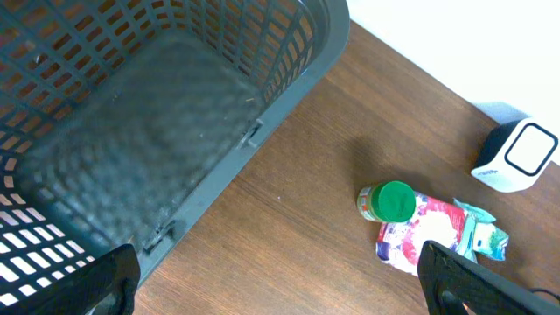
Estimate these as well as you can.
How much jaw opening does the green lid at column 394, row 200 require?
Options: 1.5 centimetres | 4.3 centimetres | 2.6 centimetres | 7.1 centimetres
7.1 centimetres
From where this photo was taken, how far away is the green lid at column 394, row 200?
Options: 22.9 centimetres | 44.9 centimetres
44.9 centimetres
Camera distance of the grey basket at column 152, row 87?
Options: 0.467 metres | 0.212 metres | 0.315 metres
0.467 metres
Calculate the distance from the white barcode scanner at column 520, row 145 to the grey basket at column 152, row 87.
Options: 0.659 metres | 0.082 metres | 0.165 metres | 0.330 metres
0.659 metres
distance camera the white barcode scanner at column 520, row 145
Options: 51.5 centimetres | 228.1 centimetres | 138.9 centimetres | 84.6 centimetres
51.5 centimetres
